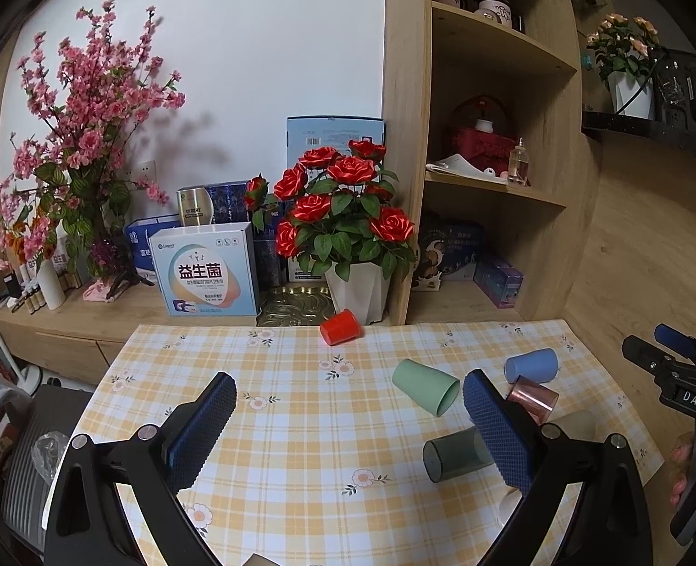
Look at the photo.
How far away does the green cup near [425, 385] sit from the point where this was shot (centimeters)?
41cm
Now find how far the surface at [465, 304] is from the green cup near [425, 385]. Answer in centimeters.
45cm
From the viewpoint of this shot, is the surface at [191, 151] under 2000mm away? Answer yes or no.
Yes
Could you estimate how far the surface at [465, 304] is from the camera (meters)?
0.79m
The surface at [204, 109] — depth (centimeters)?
68cm
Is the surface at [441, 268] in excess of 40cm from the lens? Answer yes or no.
Yes
